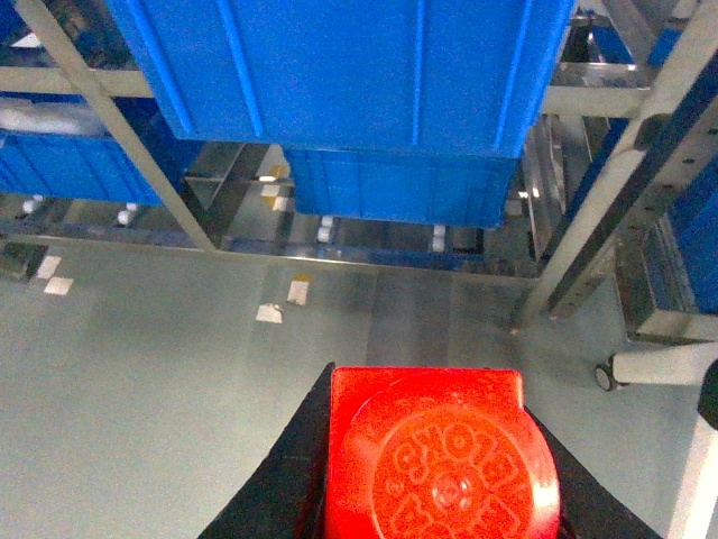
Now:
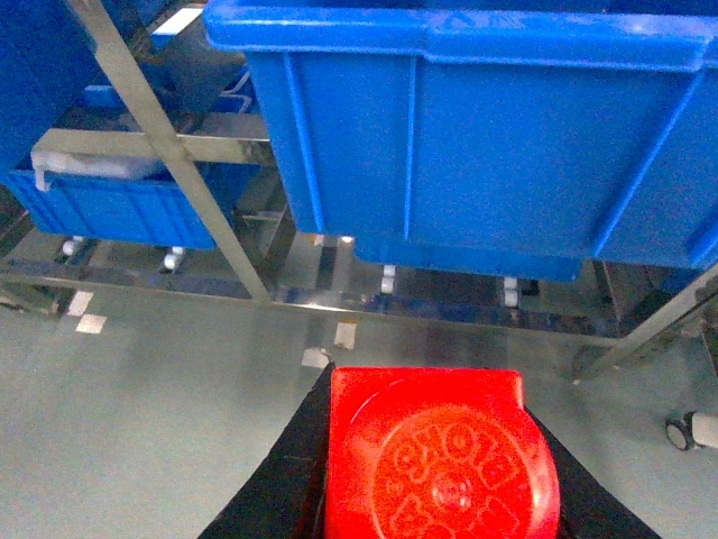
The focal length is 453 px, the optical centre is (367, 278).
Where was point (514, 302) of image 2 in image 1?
[441, 248]
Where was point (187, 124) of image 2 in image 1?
[100, 59]
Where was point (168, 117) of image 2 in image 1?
[79, 52]
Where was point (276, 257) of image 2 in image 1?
[218, 211]
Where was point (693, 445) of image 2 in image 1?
[616, 384]
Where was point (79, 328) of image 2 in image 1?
[47, 290]
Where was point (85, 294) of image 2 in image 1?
[54, 259]
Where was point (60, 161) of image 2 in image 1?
[11, 117]
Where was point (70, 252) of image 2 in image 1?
[29, 210]
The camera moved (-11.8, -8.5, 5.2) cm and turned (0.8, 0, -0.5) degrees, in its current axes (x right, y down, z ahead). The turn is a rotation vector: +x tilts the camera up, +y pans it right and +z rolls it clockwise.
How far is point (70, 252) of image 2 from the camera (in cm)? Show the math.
In image 1: (29, 210)
Lens distortion: small
Without the rotation = (29, 210) rotated by (-0.8, 0, 0.5) degrees = (30, 214)
Disparity in x = 30 - 70 = -40 px
Pixels from centre = 30 - 367 = -337 px
Depth = (focal length * move right - pixels from centre * move ahead) / disparity = (453 * (-11.8) - (-337) * 5.2) / (-40) = (-5345.4 - (-1752.4)) / (-40) = -3593 / (-40) = 89.8 cm
